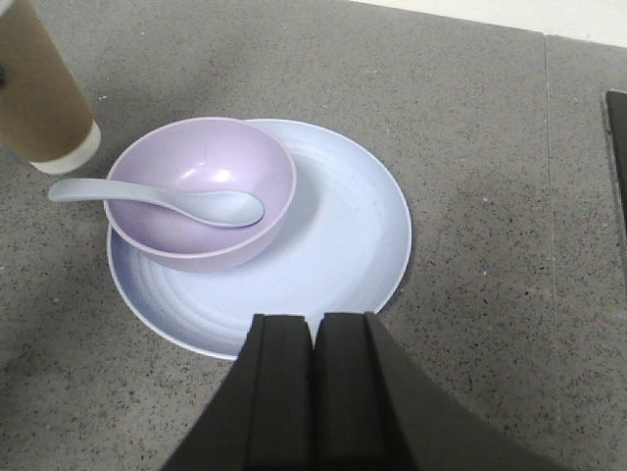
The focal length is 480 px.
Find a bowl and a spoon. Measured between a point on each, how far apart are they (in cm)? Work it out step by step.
Bowl: pixel (197, 154), depth ≈ 39.5 cm
Spoon: pixel (217, 208), depth ≈ 38.7 cm
Gap in the image plane ≈ 4.7 cm
Depth gap = 39.5 - 38.7 = 0.8 cm
Total distance = √(gap in the image plane² + depth gap²) = √(4.7² + 0.8²) = 4.8 cm
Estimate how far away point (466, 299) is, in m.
0.362
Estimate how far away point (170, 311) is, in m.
0.336
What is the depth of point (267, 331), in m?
0.104
